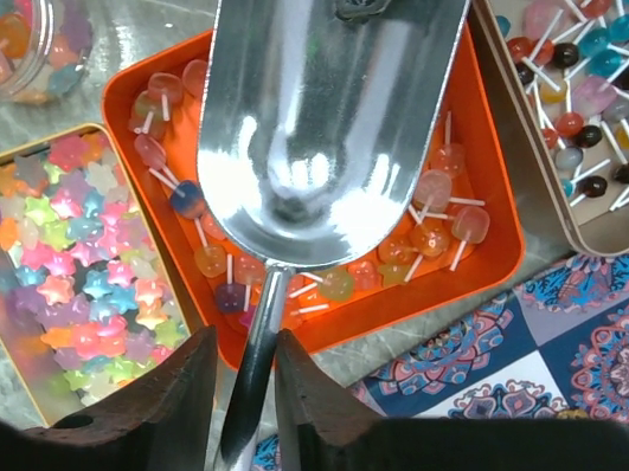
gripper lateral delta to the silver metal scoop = 2 cm to the right
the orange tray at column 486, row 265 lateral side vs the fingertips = right
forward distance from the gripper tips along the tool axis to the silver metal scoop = 3 cm
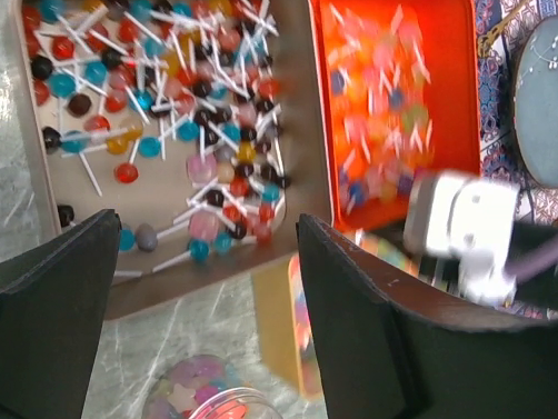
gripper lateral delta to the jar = 1 cm to the left
